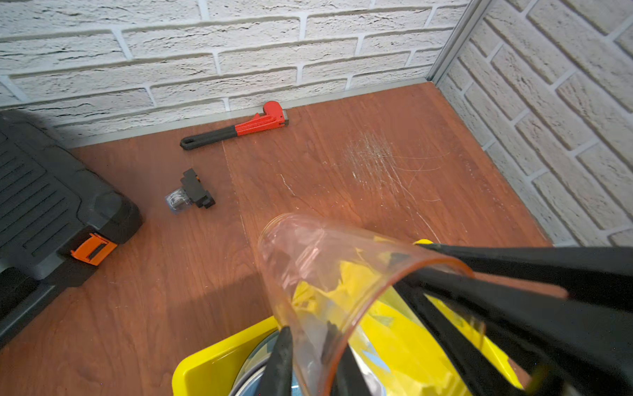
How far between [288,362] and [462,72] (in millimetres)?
795

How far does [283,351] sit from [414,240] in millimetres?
439

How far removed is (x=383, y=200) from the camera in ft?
1.621

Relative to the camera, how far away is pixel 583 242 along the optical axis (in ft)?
1.652

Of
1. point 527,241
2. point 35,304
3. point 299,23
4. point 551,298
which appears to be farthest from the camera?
point 527,241

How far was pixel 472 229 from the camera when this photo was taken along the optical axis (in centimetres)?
49.6

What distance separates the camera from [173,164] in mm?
455

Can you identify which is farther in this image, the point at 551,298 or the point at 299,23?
the point at 299,23

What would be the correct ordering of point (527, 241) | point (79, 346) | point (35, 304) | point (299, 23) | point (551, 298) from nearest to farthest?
point (551, 298) → point (35, 304) → point (79, 346) → point (299, 23) → point (527, 241)

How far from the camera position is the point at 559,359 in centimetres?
7.0

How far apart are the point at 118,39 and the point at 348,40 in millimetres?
424

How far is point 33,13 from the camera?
1.034 feet

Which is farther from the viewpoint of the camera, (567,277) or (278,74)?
(278,74)

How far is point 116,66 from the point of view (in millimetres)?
400

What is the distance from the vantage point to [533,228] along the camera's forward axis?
0.519 meters

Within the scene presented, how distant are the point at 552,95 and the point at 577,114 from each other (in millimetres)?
58

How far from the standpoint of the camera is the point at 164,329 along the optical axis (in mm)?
341

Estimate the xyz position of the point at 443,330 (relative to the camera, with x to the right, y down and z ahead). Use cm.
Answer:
(5.8, 5.7, 10.9)

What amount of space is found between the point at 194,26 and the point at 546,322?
52.3 centimetres

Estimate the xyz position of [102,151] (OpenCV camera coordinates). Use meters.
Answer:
(-0.407, -0.081, 0.443)

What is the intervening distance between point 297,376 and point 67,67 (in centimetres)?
55.0

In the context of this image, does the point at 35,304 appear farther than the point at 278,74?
No

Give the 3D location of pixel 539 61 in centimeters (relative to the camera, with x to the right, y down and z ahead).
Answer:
(45.6, -26.1, 49.9)
